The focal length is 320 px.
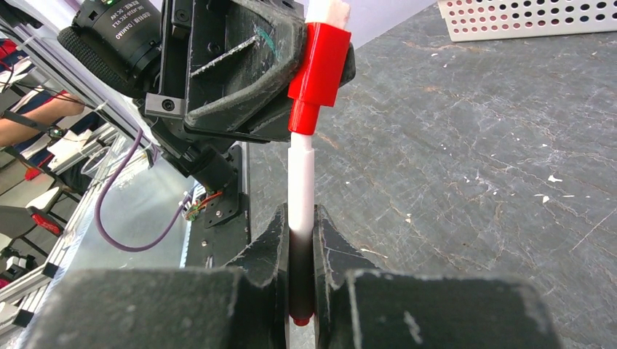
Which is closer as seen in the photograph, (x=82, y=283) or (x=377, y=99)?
(x=82, y=283)

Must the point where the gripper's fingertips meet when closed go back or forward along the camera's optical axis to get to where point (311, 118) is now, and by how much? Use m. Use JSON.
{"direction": "back", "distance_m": 0.050}

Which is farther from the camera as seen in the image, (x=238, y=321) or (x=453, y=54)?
(x=453, y=54)

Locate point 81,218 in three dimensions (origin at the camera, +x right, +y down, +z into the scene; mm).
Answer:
(-596, 114, 825)

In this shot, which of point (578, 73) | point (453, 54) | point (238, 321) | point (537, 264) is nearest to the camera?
point (238, 321)

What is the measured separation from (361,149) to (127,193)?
62.1cm

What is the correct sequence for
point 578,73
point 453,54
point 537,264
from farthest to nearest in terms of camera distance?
1. point 453,54
2. point 578,73
3. point 537,264

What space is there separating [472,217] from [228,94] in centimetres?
27.8

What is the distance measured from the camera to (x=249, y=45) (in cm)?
12.2

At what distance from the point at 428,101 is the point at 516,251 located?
0.258m

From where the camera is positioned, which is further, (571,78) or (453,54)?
(453,54)

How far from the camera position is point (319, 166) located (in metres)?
0.491

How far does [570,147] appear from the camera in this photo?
0.316 meters

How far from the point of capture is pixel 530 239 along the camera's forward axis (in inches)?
10.97

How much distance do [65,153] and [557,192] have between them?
1.513 metres

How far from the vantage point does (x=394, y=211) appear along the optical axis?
36.9 centimetres

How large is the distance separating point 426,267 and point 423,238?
0.033 m

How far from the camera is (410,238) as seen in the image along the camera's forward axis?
337 mm

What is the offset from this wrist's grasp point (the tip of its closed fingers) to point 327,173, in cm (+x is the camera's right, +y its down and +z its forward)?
(3.3, -2.0, 32.0)

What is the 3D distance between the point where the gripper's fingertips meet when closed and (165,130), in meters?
0.195

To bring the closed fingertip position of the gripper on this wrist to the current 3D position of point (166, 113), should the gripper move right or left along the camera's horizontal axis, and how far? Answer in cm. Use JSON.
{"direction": "left", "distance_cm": 6.7}

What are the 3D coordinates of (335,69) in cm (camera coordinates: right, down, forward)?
(0.9, -3.2, 9.5)

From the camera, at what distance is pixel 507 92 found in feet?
1.321

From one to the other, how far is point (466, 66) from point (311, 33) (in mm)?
469

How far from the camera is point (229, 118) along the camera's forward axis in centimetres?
14.0

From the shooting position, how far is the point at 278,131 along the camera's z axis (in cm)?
15.8

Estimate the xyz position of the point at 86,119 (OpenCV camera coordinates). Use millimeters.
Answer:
(-942, -239, 1330)
